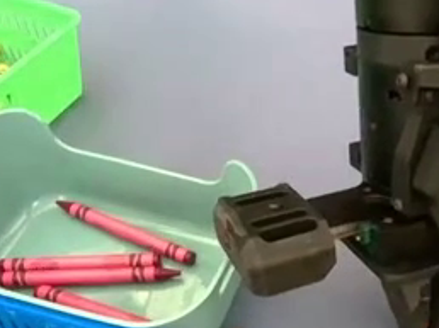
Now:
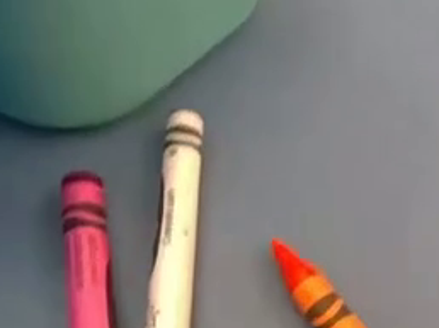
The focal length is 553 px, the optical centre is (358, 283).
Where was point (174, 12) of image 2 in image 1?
[226, 305]
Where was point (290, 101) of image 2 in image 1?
[280, 308]
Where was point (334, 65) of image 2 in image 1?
hidden
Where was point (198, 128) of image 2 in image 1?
out of view
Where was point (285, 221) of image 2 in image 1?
out of view
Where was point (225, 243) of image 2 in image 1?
out of view
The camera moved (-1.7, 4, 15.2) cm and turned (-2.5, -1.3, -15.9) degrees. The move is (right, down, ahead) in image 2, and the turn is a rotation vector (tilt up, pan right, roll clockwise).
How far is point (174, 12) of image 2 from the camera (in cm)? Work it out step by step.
In image 1: (226, 305)
Lens distortion: small
Without the rotation = (226, 305) rotated by (2.5, 1.3, 15.9) degrees = (241, 246)
Parallax in y = 246 - 12 = 234 px
Pixels from centre = 246 - 283 = -37 px
Depth = (focal length * move down - pixels from centre * move ahead) / parallax = (553 * 4 - (-37) * 15.2) / 234 = (2212 - (-562.4)) / 234 = 2774.4 / 234 = 11.9 cm
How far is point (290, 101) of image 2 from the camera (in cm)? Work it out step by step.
In image 1: (280, 308)
Lens distortion: small
Without the rotation = (280, 308) rotated by (2.5, 1.3, 15.9) degrees = (292, 264)
Parallax in y = 264 - 101 = 163 px
Pixels from centre = 264 - 283 = -19 px
Depth = (focal length * move down - pixels from centre * move ahead) / parallax = (553 * 4 - (-19) * 15.2) / 163 = (2212 - (-288.8)) / 163 = 2500.8 / 163 = 15.3 cm
